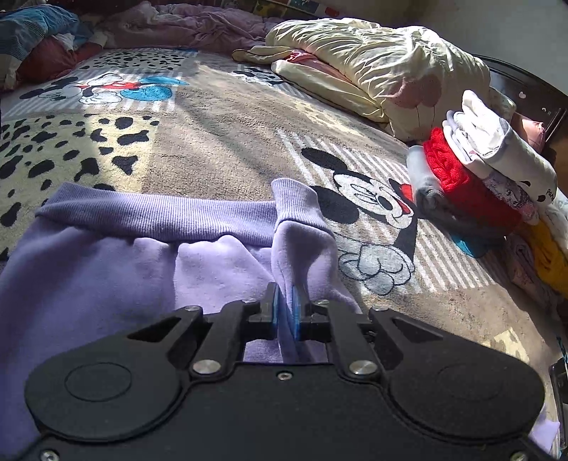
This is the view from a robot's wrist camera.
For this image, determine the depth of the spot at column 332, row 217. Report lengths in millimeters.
277 mm
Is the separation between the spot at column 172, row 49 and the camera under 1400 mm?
yes
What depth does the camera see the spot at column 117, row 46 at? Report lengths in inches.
25.0 in
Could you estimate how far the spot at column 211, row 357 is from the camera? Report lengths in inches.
2.5 in
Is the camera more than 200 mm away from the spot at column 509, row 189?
yes
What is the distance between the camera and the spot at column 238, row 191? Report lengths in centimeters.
25.5 cm
